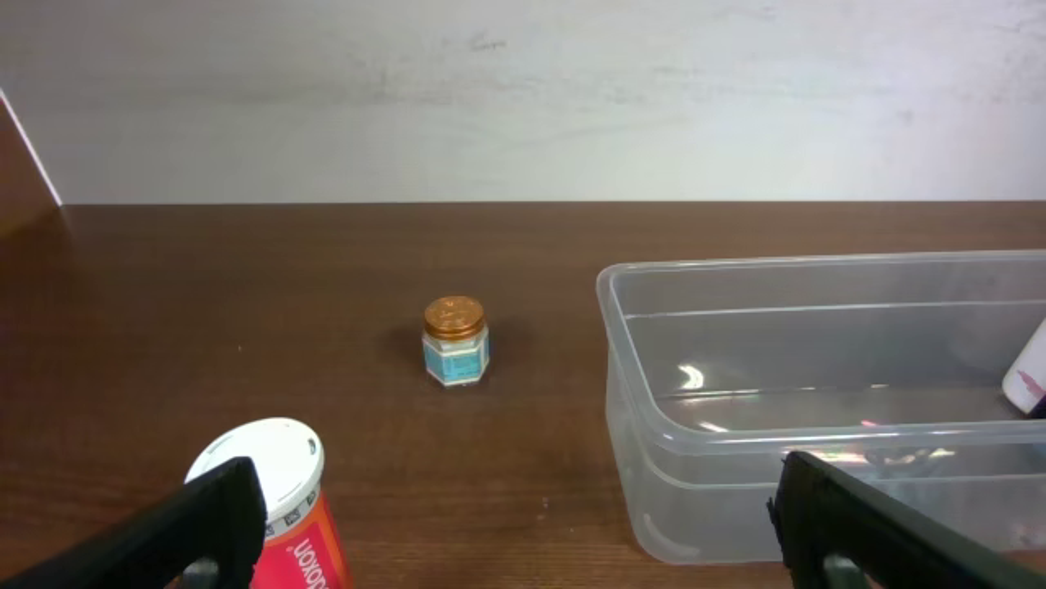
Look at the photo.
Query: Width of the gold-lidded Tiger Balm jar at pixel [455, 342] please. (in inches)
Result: 1.6 in
